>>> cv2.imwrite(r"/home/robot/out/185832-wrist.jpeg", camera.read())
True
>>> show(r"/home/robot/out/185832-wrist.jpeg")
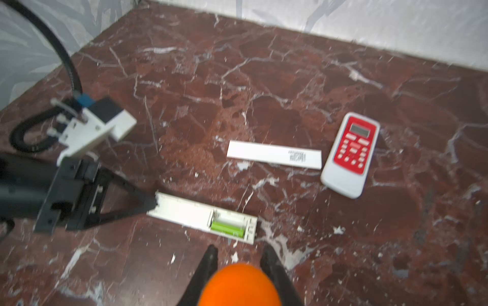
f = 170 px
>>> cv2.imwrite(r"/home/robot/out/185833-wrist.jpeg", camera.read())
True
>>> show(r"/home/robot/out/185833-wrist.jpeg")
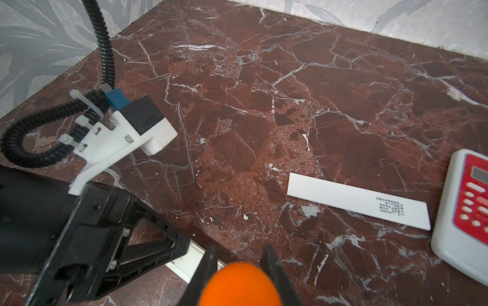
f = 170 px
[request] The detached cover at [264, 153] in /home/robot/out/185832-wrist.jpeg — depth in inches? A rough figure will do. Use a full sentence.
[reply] Looking through the camera, the detached cover at [264, 153] in /home/robot/out/185832-wrist.jpeg is about 11 inches away.
